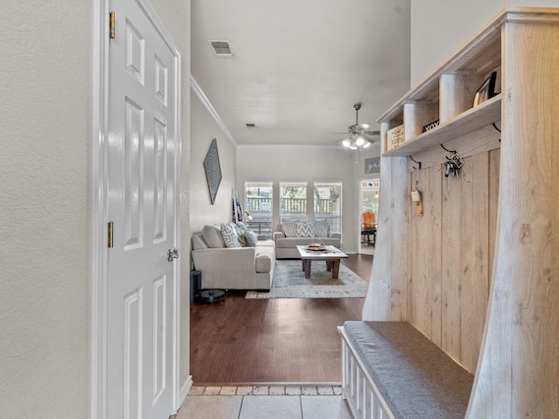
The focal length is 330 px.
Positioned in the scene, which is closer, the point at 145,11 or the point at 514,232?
the point at 514,232

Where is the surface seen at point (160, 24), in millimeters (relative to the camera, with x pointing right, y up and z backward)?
(-600, 939, -1696)

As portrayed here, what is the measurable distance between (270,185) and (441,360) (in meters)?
7.45

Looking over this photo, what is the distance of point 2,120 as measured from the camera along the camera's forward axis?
0.78 meters

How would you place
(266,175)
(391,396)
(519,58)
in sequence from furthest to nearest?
(266,175) > (391,396) > (519,58)

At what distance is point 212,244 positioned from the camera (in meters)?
4.72

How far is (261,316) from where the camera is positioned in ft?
11.7

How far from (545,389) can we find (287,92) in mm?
4463

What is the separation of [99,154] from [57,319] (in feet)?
1.76

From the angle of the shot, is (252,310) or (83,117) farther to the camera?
(252,310)

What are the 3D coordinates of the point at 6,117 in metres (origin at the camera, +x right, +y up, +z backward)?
(-0.64, 0.22, -0.79)

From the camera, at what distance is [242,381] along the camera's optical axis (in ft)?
7.33

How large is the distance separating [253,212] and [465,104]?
7592 millimetres

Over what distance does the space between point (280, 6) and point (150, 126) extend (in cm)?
185

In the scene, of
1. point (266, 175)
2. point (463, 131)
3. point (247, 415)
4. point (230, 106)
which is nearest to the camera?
point (463, 131)

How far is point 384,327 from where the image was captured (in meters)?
1.94

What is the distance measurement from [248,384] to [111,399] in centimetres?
113

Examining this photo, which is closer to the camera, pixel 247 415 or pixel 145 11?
pixel 145 11

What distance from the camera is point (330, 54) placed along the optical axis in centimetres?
361

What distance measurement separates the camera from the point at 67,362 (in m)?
1.02

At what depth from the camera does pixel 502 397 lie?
3.12ft

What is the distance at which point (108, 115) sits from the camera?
1203mm

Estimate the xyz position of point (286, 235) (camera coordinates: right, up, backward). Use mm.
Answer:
(166, -601, -7838)
